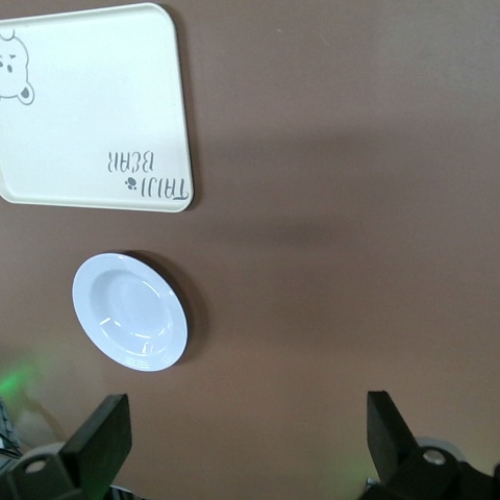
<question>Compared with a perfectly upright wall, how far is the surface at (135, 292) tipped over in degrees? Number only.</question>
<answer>88</answer>
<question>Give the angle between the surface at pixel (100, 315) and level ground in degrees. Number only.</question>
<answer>26</answer>
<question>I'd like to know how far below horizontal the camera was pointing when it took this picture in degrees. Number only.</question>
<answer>58</answer>
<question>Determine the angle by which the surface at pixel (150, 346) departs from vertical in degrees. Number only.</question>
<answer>61</answer>
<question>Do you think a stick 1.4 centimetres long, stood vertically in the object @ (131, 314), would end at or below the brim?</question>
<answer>Yes</answer>
